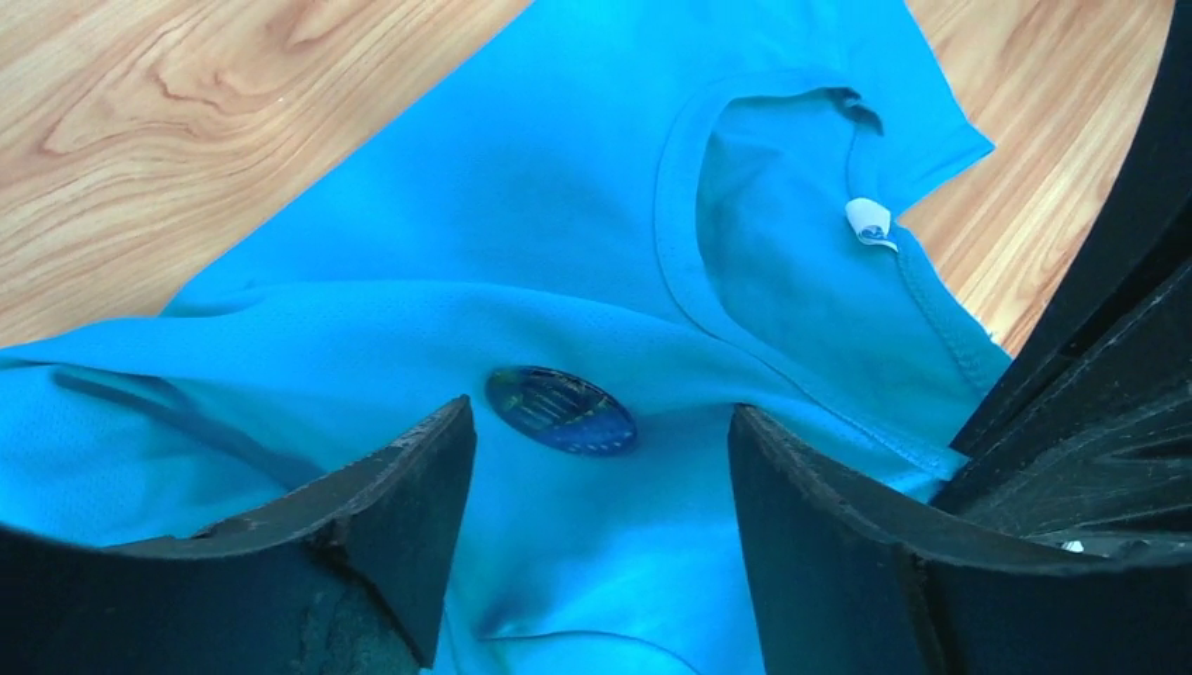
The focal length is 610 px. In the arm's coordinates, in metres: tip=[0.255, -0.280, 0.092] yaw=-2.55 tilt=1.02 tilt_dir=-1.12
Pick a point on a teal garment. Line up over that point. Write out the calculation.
Teal garment: at (581, 224)
Where the gripper would land: (577, 414)
Error right in the picture ≈ 0.006 m
Error up in the picture ≈ 0.067 m
Picture right, in the arm's axes = (cos(yaw), sin(yaw)) = (cos(-2.55), sin(-2.55)) = (-0.830, -0.558)
Picture up, in the arm's axes = (-sin(yaw), cos(yaw)) = (0.558, -0.830)
Move = error right × picture right + error up × picture up = 0.006 × (-0.830, -0.558) + 0.067 × (0.558, -0.830) = (0.032, -0.059) m
New position = tip + move = (0.255, -0.280) + (0.032, -0.059) = (0.287, -0.339) m
Distance to move = √(0.032² + (-0.059)²) = 0.067 m
Already lined up (within 0.02 m)? 0.067 ≥ 0.02, so no
